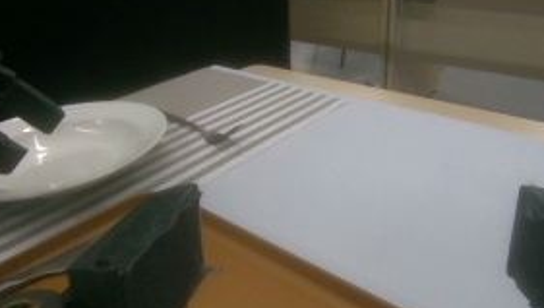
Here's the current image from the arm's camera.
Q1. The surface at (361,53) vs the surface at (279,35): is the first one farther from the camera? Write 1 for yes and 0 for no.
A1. 1

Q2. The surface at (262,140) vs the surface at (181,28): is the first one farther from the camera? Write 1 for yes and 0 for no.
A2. 0

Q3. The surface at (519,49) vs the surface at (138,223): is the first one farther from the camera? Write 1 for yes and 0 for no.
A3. 1

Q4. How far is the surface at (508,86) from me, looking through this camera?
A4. Looks like 126 centimeters.

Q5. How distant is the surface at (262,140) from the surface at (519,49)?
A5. roughly 106 centimeters

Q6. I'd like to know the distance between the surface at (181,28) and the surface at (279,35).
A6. The distance is about 31 centimeters.

